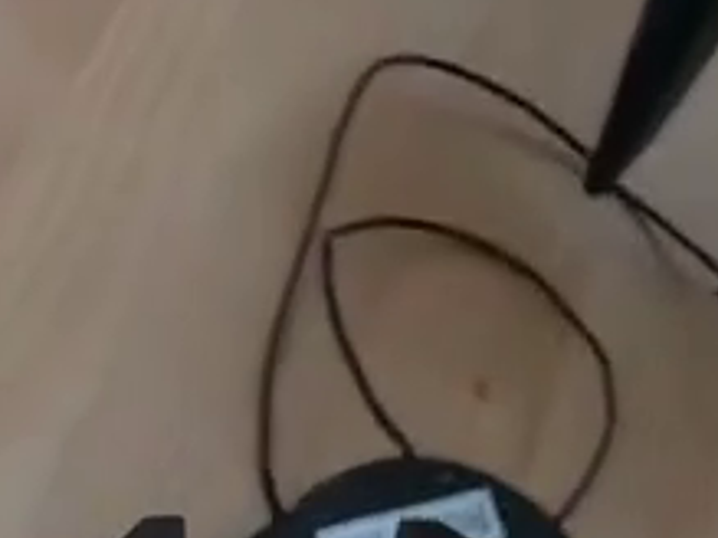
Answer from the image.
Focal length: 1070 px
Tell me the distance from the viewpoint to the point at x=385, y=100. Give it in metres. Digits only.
0.273

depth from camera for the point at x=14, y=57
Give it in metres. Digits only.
0.241

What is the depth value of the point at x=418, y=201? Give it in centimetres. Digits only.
26.1

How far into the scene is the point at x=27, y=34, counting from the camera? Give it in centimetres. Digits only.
24.5

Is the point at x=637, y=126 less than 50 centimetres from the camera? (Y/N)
Y

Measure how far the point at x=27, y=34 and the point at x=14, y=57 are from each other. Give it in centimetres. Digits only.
0.8

